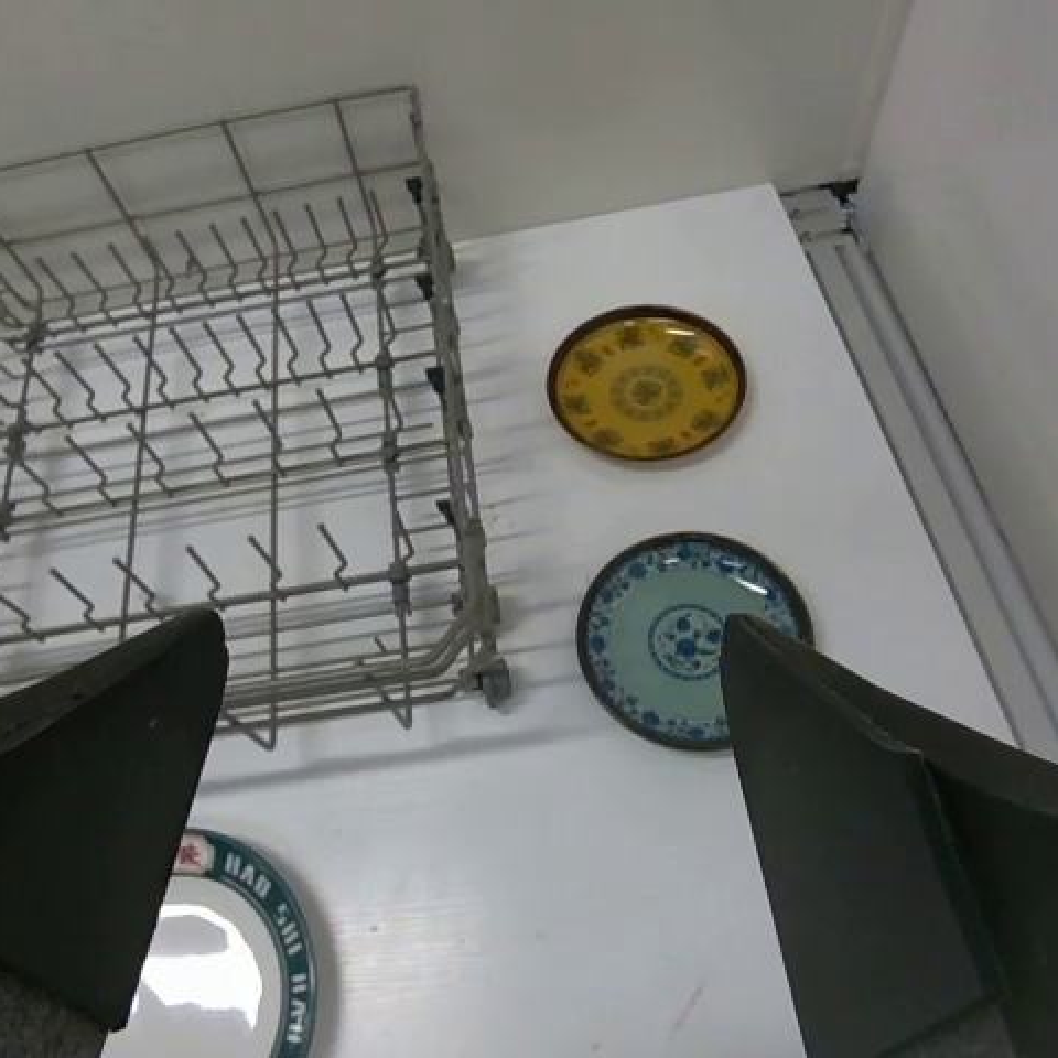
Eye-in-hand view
**Question:** Wider than 10 cm? I mean the yellow plate at x=646, y=384. (Y/N)
**Answer:** Y

**Question:** Tell me how far into the scene the yellow plate at x=646, y=384 sits, measured from the camera.
**Answer:** Its depth is about 68.0 cm.

**Question:** Need depth of the dish rack at x=113, y=386 from the camera.
**Answer:** 73.2 cm.

